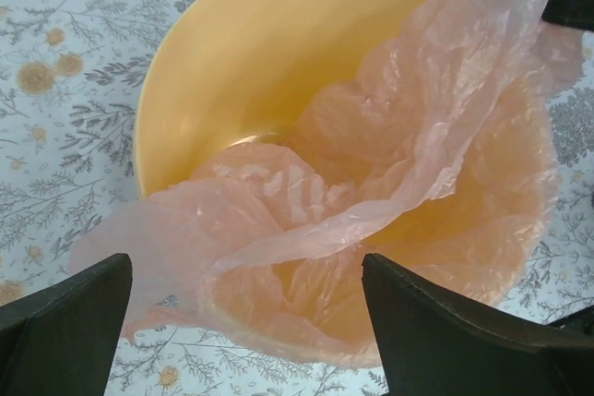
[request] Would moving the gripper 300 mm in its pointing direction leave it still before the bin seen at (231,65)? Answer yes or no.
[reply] no
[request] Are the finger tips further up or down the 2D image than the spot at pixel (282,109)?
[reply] down
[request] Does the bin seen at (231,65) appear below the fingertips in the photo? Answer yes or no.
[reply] no
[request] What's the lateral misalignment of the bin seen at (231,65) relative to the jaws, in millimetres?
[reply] left by 14
